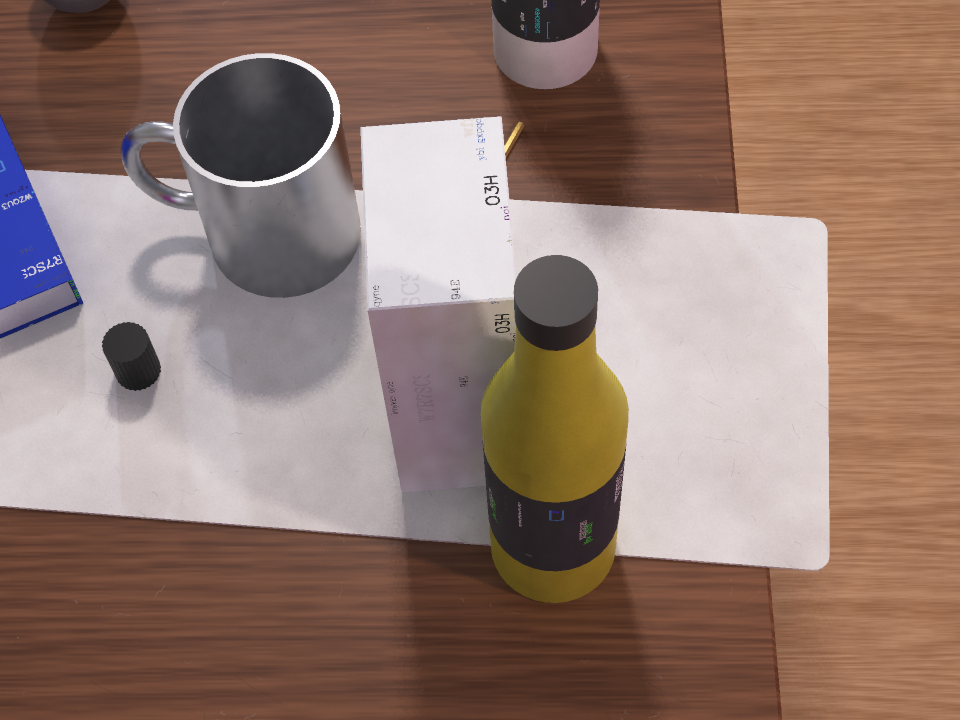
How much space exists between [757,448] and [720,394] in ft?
0.113

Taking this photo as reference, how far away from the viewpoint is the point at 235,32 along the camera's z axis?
3.066 feet

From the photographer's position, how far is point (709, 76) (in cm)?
90.6

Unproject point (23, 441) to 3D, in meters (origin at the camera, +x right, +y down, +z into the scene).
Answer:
(-0.230, 0.041, 0.806)

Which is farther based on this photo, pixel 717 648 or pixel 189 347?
pixel 189 347

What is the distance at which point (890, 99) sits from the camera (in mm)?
1716

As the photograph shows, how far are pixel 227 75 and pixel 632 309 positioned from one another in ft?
0.780

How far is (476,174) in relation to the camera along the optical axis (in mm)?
663

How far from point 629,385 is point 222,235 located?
21.8 cm

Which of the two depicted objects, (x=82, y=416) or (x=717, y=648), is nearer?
(x=717, y=648)

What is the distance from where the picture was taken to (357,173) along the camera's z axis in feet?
2.893

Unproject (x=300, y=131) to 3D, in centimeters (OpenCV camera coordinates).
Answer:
(-9.4, -12.0, 84.2)

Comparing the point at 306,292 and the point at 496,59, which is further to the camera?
the point at 496,59

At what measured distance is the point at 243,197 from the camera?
2.502 feet

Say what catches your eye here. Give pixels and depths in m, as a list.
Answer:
- box [438, 288]: 0.636 m
- bottle [554, 440]: 0.620 m

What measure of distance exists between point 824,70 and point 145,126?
1108 millimetres

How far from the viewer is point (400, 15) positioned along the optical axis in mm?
936

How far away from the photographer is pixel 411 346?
66.0 centimetres
